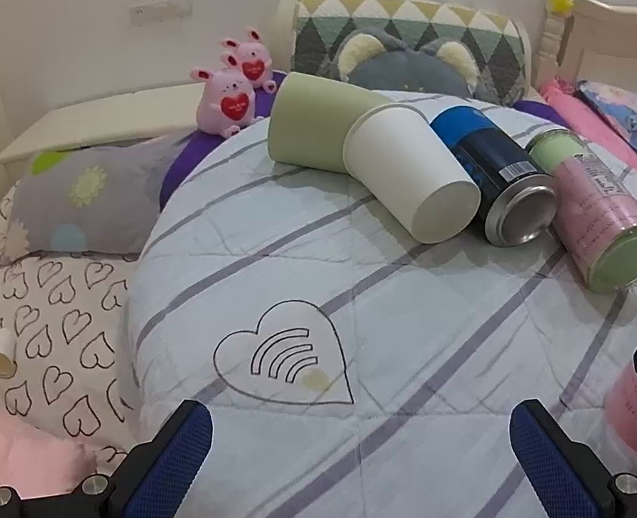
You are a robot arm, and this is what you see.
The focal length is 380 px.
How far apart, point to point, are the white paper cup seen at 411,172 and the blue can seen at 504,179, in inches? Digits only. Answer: 2.4
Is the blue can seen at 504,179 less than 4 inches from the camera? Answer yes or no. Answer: no
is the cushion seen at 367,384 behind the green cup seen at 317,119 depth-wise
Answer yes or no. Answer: no
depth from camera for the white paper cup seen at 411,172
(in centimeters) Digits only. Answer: 22.5
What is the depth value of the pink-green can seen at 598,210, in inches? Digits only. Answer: 7.9
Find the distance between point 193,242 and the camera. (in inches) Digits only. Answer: 9.7
